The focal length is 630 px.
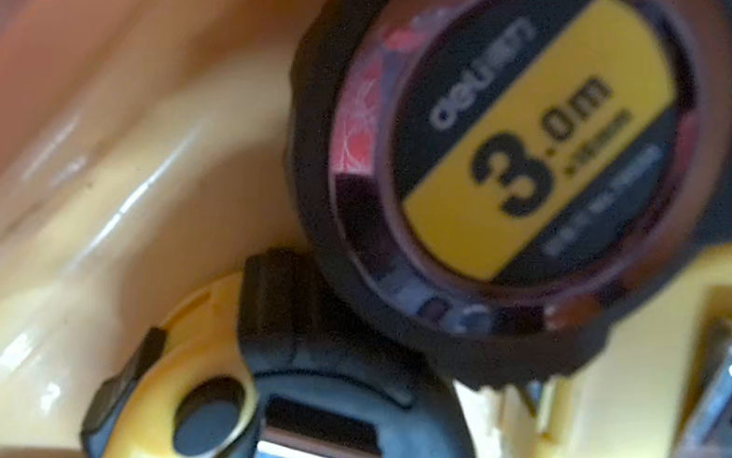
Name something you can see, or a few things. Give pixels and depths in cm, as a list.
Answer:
- yellow label [528, 124]: 7.7 cm

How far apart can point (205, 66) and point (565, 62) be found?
2.37 inches

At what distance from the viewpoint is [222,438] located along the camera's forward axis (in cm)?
8.9

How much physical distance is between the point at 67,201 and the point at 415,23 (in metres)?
0.08

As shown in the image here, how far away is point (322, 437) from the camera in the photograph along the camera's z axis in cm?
9.1

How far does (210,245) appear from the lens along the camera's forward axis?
0.12m

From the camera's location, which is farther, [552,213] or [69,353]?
[69,353]

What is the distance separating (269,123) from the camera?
0.366ft

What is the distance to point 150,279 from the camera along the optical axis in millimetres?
119

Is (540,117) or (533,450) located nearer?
(540,117)

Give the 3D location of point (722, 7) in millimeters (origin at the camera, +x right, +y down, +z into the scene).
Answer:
(39, -23, 76)

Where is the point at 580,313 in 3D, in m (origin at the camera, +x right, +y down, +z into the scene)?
(0.026, 0.010, 0.086)

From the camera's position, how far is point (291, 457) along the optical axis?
9.0cm

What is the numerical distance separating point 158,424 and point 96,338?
4.2 cm

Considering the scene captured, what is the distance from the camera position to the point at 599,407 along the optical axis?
11.3 cm

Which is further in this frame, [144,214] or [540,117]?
[144,214]

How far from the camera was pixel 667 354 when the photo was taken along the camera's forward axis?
0.11m
